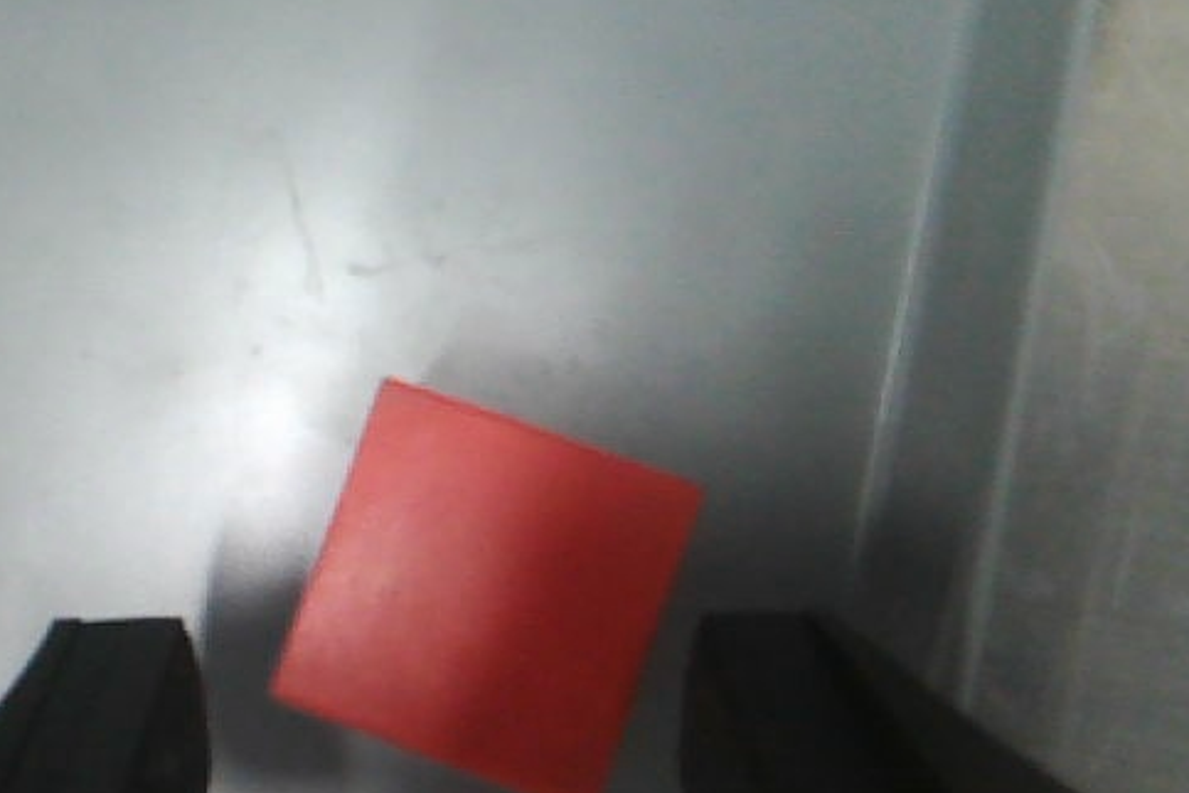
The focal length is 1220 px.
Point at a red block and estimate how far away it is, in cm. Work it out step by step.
Location: (493, 594)
Edge pixels: (428, 758), (546, 431)
Apparent size = √((546 - 428)² + (758 - 431)²) = 348 px
Real size ≈ 3.5 cm
Distance from the camera = focal length × real size / apparent size = 1220 × 3.5 / 348 = 12.3 cm
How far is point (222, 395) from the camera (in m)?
0.165
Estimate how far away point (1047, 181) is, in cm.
14.2
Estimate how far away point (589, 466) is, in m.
0.124
